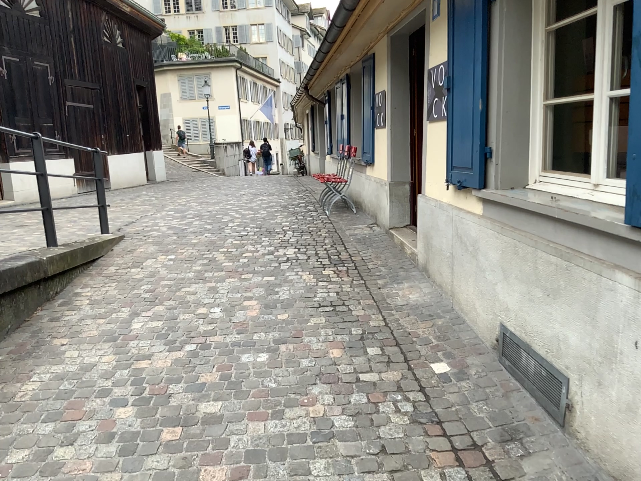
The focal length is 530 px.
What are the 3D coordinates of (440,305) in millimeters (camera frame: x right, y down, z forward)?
(869, 449, 3688)

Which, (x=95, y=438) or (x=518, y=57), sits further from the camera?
(x=518, y=57)

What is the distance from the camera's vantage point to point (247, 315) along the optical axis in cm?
373

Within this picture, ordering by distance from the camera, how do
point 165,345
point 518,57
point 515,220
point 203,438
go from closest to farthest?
point 203,438 → point 515,220 → point 518,57 → point 165,345

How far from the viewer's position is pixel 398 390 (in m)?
2.70

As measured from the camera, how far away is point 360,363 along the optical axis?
2996 mm

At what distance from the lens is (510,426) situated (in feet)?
7.69

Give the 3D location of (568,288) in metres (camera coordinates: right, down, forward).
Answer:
(1.01, 0.19, 2.13)

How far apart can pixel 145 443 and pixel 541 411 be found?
1.77 m

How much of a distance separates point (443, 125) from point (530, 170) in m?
0.84

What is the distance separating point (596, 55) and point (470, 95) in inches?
33.1

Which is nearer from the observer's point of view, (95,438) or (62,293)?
(95,438)

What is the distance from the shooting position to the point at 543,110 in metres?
2.91

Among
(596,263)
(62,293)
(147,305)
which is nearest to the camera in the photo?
(596,263)

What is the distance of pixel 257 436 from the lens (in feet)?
7.77

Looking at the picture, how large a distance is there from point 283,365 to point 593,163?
6.13 ft

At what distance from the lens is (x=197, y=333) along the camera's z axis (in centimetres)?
347

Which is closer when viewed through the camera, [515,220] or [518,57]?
[515,220]

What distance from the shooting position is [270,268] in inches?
191

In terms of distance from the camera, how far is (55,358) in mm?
3166

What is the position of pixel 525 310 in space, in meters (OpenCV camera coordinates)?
(1.00, 0.33, 2.52)

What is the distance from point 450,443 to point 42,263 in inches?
135

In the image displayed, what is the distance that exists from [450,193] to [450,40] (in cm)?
96
